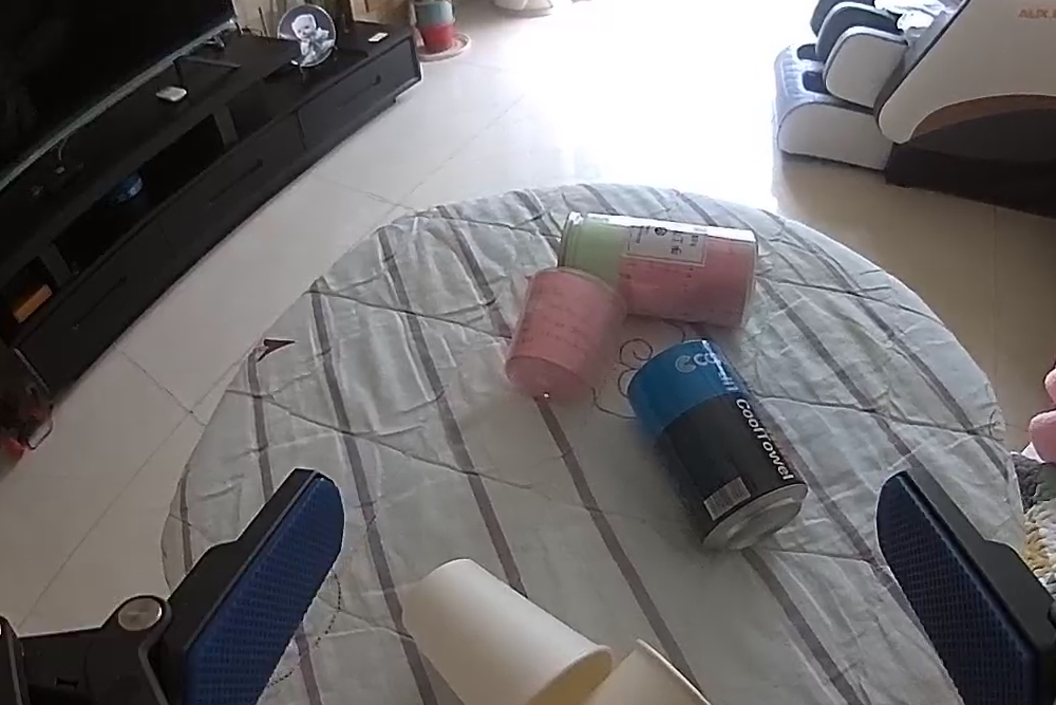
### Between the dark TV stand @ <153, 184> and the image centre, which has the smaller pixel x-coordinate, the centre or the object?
the object

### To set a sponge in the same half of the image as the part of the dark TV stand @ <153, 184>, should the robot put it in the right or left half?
left

